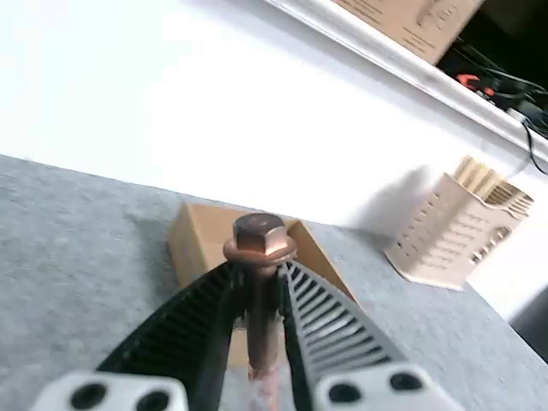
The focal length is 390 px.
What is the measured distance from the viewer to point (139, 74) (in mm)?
394

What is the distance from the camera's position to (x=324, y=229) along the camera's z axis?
1.920ft

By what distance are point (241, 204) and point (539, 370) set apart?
464mm

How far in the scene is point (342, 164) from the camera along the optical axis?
553 mm

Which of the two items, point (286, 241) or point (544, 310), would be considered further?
point (544, 310)

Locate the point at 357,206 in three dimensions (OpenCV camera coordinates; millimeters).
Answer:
(132, 1, 611)

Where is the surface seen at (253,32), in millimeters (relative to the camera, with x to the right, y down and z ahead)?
(-23, -184, 409)

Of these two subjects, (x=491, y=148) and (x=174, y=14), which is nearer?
(x=174, y=14)

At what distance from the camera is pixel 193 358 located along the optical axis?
0.087 metres

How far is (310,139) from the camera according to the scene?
0.510m

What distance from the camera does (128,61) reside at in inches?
15.11

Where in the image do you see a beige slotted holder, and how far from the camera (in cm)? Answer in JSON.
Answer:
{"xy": [450, 232], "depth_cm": 53.9}

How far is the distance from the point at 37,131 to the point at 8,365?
0.249 metres

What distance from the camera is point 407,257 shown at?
0.580 m

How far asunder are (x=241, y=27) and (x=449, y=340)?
438 millimetres

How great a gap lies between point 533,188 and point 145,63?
692mm

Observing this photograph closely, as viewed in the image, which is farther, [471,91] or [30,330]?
[471,91]

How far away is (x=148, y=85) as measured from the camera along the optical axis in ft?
1.322
